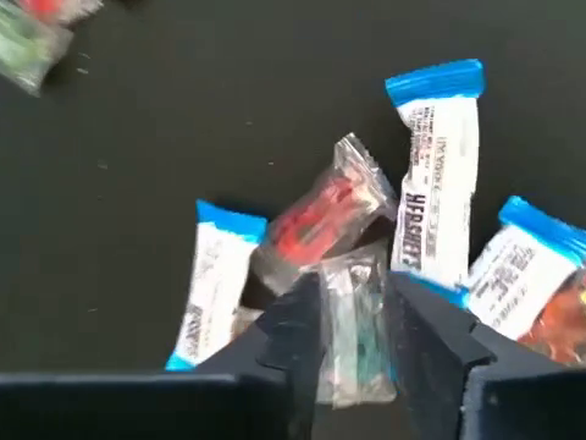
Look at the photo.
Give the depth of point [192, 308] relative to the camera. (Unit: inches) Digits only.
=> 7.6
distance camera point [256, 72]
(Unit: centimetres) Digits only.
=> 17.1
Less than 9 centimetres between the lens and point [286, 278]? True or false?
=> False.
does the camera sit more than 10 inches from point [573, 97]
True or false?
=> False.
